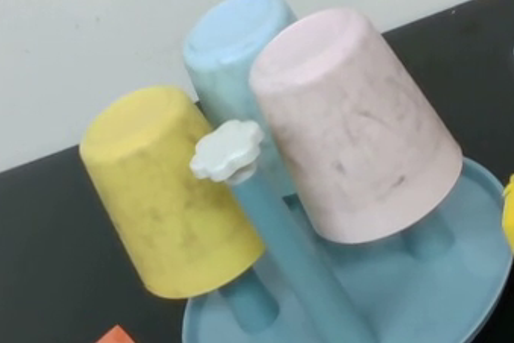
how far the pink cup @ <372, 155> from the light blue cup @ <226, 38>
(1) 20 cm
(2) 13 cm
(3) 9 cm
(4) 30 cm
(3)
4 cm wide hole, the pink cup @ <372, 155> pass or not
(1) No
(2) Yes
(1)
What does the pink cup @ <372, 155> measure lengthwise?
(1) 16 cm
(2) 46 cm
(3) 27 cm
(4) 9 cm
(4)
